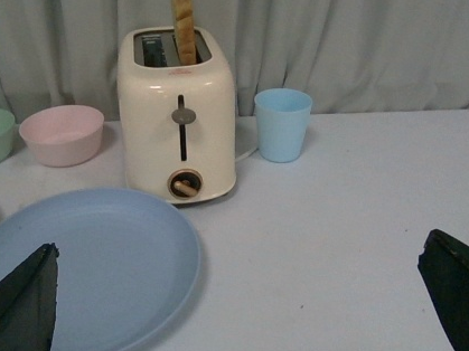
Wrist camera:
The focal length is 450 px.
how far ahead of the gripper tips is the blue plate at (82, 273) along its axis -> 243mm
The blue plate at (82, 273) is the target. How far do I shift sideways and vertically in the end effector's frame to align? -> left: 111mm, down: 261mm
